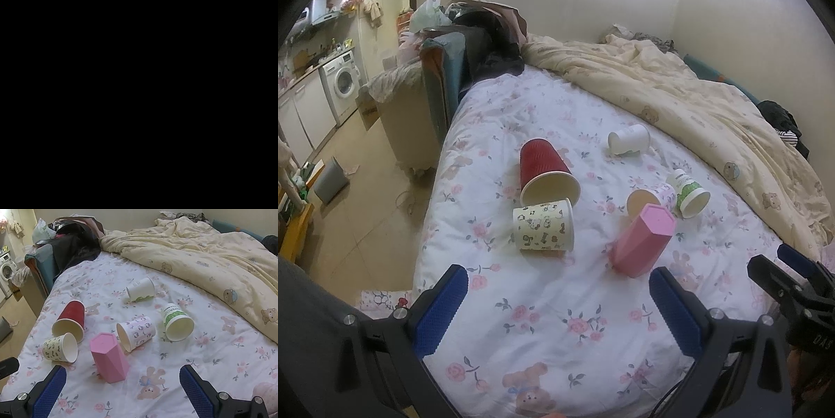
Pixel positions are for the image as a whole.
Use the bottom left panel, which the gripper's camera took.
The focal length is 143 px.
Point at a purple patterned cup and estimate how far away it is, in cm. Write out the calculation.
Location: (136, 333)
Edges: (131, 320), (142, 344)
Apparent size = √((142 - 131)² + (344 - 320)²) = 26 px
True size ≈ 5.6 cm
Depth = focal length · true size / apparent size = 143 · 5.6 / 26 = 30.8 cm
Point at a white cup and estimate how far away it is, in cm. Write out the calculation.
Location: (141, 289)
Edges: (128, 295), (154, 285)
Apparent size = √((154 - 128)² + (295 - 285)²) = 28 px
True size ≈ 8.8 cm
Depth = focal length · true size / apparent size = 143 · 8.8 / 28 = 44.9 cm
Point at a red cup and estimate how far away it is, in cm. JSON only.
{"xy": [70, 322], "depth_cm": 32.6}
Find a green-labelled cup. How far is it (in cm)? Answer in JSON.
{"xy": [177, 322], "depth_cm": 29.8}
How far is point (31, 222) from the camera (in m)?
2.173
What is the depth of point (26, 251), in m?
0.765
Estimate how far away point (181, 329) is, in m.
0.315
